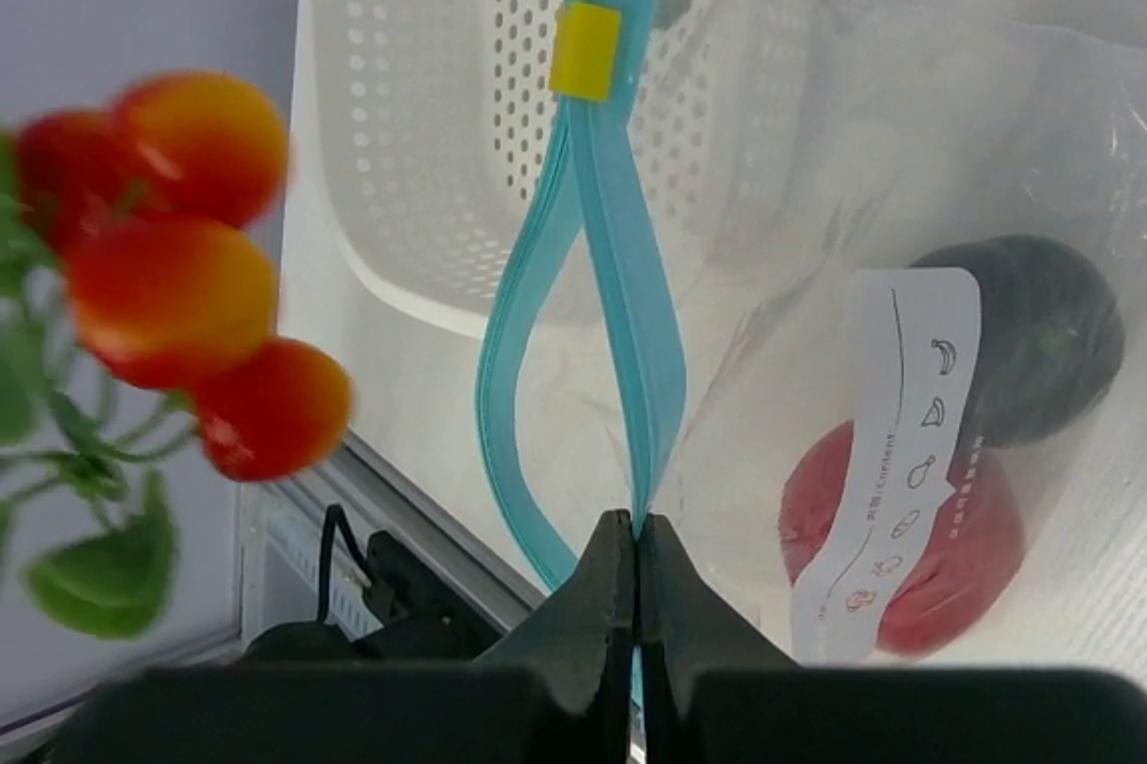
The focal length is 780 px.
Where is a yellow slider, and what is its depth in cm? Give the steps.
Location: (587, 48)
Edges: (554, 46), (615, 55)
Size in pixels = √((615 − 554)² + (55 − 46)²) = 62 px
Physical size ≈ 1.0 cm
Distance from the camera = focal length × physical size ÷ size in pixels = 780 × 1.0 ÷ 62 = 12.6 cm
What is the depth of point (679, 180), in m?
0.331
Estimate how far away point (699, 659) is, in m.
0.080
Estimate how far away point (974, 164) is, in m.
0.272
